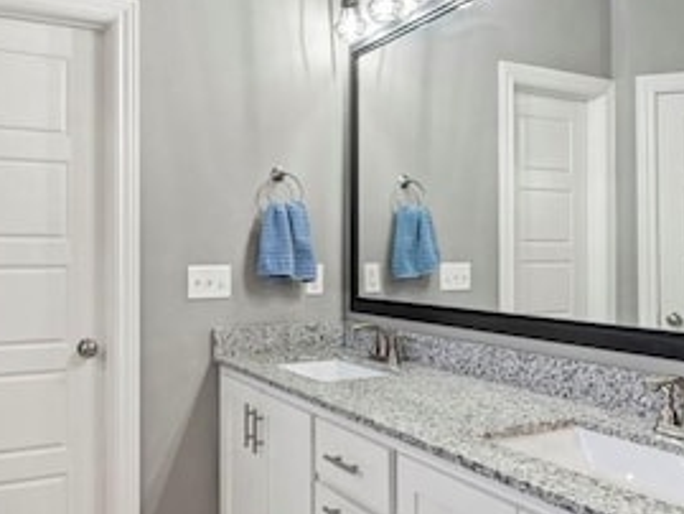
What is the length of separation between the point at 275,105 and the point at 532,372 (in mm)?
1344

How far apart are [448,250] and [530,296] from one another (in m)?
0.38

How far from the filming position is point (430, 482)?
56.1 inches

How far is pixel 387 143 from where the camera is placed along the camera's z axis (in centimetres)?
254

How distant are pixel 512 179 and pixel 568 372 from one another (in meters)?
0.57

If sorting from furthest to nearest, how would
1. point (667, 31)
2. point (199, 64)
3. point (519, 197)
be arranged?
point (199, 64)
point (519, 197)
point (667, 31)

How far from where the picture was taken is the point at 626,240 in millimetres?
1703

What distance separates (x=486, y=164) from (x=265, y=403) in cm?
98

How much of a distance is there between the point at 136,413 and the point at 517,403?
49.7 inches

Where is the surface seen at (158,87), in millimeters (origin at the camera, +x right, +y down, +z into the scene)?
(-637, -584, 2400)

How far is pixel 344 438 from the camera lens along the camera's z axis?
170 cm

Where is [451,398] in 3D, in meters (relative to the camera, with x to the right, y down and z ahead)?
(0.27, 0.36, 1.82)

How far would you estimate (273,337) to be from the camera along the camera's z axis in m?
2.59

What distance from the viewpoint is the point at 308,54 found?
2690 mm

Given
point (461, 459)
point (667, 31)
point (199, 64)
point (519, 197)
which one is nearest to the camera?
point (461, 459)

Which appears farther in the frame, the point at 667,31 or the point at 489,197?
the point at 489,197

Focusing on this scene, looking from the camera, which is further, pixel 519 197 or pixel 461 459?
pixel 519 197

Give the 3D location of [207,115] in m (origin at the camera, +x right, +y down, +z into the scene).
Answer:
(-0.48, -0.50, 2.48)

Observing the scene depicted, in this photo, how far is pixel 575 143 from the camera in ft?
6.03

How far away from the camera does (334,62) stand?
2.74 meters

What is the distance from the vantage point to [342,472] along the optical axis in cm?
171

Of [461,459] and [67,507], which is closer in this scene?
[461,459]

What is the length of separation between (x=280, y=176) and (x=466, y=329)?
0.91m
